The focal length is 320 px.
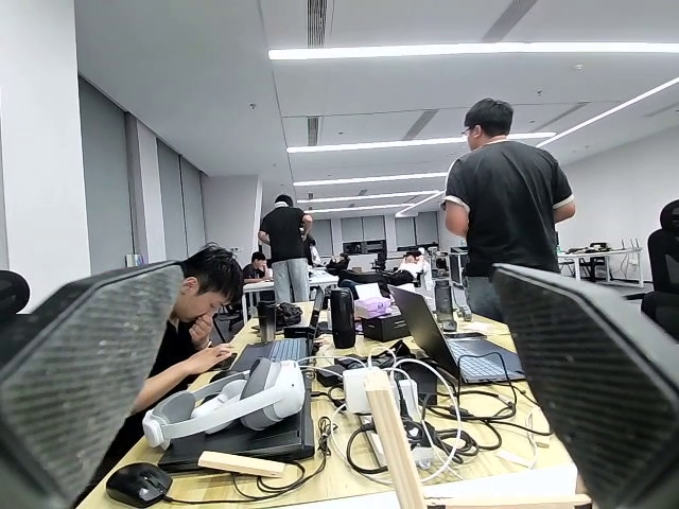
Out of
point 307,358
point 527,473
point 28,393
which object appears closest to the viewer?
point 28,393

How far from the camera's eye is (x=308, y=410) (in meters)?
0.66

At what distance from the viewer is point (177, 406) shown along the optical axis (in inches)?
24.95

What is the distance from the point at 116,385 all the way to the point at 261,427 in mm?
592

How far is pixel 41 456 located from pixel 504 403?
779mm

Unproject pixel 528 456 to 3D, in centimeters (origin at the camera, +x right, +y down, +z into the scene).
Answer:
(29.9, 30.4, 50.2)

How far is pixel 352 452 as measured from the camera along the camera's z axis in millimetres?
544

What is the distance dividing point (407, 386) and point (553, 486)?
24.2 cm

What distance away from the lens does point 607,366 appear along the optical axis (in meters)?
0.05

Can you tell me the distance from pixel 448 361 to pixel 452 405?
145 mm

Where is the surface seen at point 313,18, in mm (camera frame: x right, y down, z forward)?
(-158, -1637, 2164)

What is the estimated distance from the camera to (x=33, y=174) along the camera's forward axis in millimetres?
1137

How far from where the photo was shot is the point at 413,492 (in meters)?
0.24

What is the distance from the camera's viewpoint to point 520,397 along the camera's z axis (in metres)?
0.68

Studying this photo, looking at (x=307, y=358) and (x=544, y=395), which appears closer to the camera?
(x=544, y=395)

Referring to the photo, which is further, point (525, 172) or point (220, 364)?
point (525, 172)

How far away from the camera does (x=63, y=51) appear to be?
1.29 metres

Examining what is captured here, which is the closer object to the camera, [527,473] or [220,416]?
[527,473]

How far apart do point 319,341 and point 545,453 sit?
86.1cm

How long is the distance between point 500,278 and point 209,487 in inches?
22.94

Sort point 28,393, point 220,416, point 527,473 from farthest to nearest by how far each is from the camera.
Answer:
point 220,416 > point 527,473 > point 28,393

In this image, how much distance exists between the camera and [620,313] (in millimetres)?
53

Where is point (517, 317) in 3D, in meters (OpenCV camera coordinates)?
(0.041, 0.013, 0.074)
